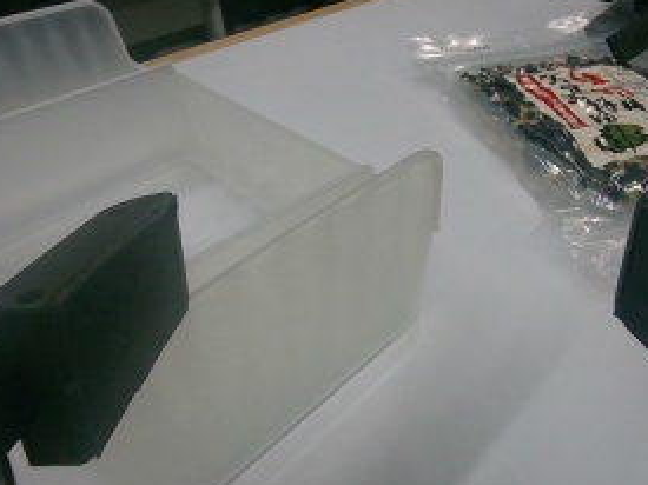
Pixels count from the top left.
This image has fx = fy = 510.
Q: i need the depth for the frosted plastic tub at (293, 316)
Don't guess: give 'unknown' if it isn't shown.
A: 5.6 in
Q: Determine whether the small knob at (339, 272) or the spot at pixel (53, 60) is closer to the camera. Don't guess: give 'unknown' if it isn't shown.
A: unknown
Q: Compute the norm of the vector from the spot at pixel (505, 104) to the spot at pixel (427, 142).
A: 2.3 in
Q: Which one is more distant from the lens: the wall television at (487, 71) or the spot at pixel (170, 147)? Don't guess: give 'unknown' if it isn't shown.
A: unknown
